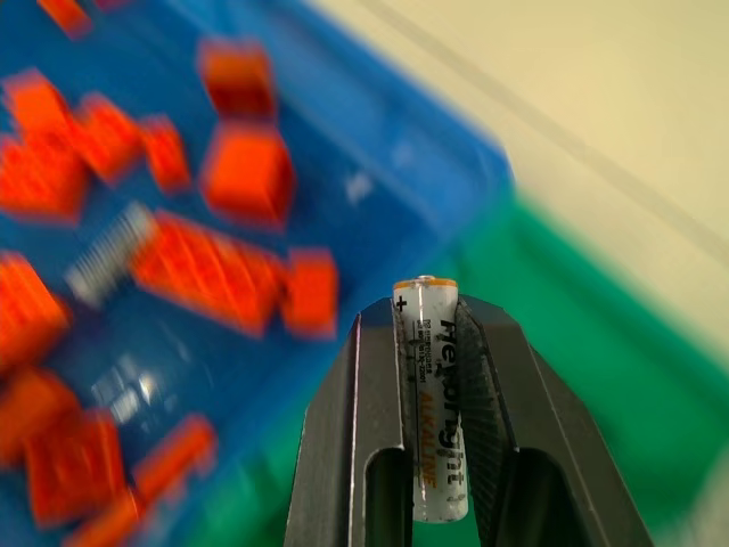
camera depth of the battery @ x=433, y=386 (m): 0.09
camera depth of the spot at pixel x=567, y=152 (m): 0.23
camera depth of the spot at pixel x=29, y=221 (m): 0.21
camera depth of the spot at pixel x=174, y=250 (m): 0.20
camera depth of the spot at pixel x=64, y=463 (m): 0.17
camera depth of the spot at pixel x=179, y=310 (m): 0.19
